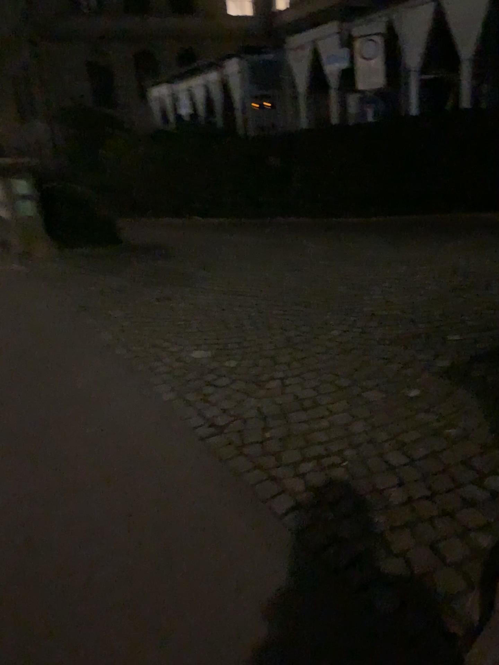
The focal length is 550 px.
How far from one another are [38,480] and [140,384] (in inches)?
34.8

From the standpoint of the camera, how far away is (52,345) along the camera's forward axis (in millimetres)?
3799

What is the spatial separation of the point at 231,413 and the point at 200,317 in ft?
5.02

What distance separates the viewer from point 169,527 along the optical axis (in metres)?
1.98

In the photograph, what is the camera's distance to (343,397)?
2746 millimetres

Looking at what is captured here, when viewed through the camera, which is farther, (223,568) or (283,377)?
(283,377)

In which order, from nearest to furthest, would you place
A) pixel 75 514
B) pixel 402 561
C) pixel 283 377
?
pixel 402 561 → pixel 75 514 → pixel 283 377

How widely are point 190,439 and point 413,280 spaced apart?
9.03ft

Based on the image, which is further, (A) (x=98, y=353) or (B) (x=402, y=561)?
(A) (x=98, y=353)

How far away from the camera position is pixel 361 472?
2156 mm

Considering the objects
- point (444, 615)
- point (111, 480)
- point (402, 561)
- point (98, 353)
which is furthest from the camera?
point (98, 353)

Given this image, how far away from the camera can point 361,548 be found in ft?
5.87

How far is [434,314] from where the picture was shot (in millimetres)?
3719

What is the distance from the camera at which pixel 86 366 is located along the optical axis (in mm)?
3408

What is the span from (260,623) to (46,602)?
2.23 ft

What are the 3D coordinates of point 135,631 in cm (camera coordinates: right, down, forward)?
(-33, 88, 159)

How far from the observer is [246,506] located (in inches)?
80.6

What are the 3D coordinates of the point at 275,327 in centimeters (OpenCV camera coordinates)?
(19, 1, 380)

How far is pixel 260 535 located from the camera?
1.90m

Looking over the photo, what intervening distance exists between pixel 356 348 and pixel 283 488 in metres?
1.39

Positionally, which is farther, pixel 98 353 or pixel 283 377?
pixel 98 353

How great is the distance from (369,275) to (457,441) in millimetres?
2771

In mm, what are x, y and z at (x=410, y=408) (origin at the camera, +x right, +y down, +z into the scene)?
(753, 383, 2557)
